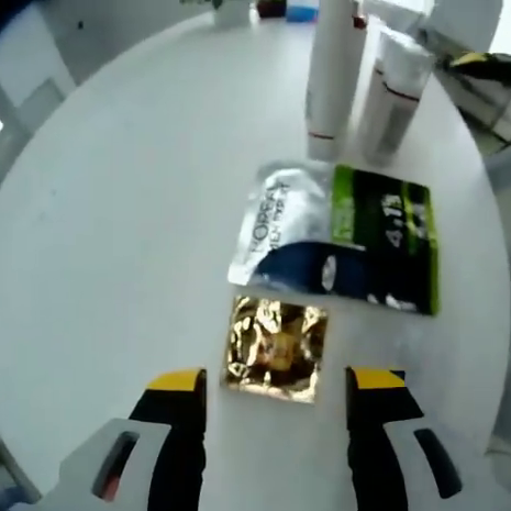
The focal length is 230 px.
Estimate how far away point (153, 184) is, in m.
0.198
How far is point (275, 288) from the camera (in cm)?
15.7
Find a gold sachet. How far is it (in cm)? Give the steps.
Location: (276, 337)
Edge pixels: (227, 342), (321, 356)
Span in pixels = √((321 - 227)² + (356 - 342)²) = 95 px
Actual span ≈ 6.2 cm
Depth = focal length · actual span / span in pixels = 230 · 6.2 / 95 = 15.0 cm
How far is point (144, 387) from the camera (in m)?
0.141
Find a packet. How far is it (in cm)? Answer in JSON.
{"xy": [345, 231], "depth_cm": 16.4}
